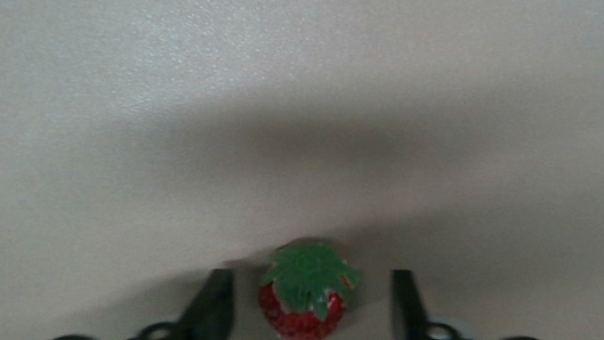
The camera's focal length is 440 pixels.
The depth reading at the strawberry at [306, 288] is 6 in.
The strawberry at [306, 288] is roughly 1 in across.
